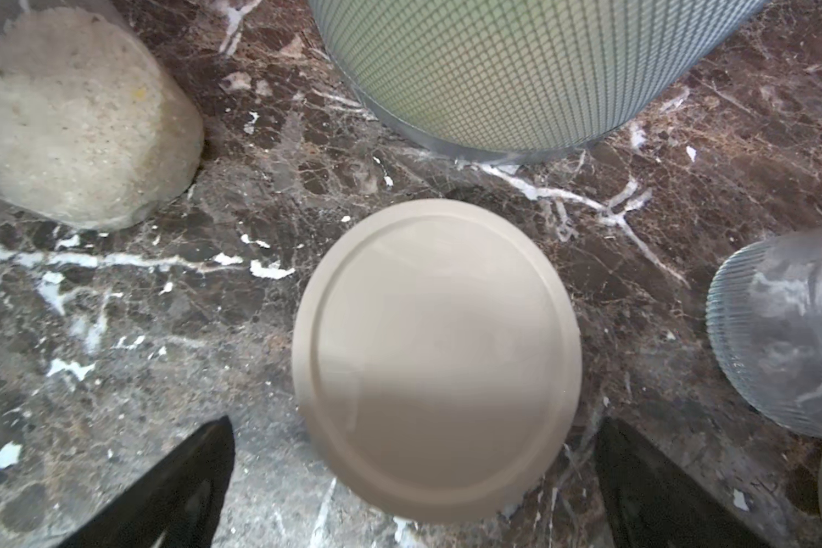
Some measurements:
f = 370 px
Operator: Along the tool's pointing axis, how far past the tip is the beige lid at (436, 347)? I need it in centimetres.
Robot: 1.4 cm
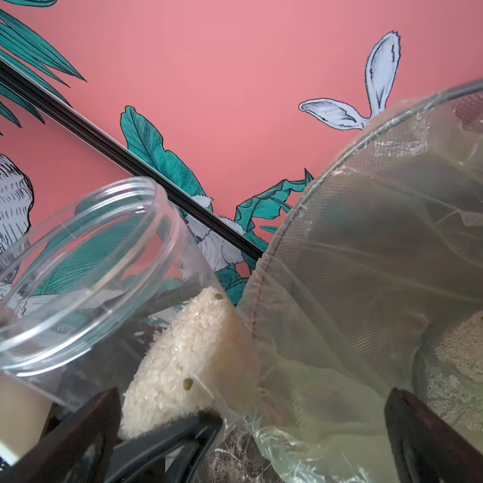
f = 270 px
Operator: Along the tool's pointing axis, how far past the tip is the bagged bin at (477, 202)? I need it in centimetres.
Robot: 17.5 cm
